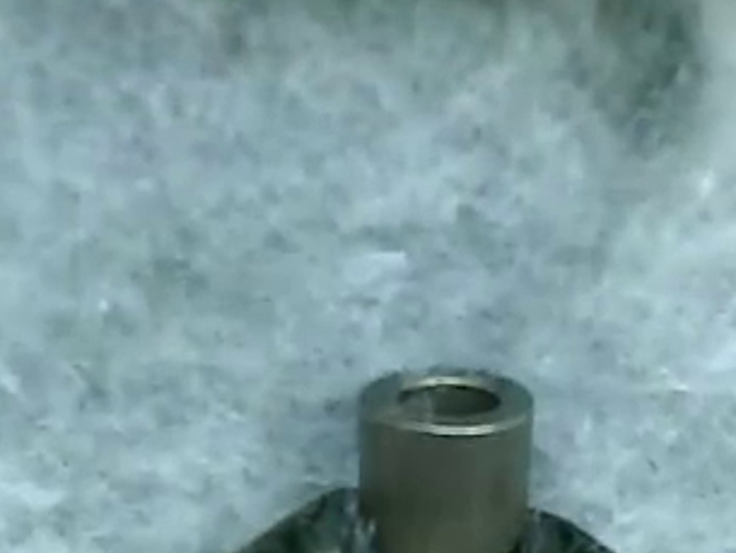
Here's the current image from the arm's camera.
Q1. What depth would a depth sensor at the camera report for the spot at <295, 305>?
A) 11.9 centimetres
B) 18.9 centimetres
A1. A

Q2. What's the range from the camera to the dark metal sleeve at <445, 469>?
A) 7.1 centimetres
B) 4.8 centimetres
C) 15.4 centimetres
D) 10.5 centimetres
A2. D

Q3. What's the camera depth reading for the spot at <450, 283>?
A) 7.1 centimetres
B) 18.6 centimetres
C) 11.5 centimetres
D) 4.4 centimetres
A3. C

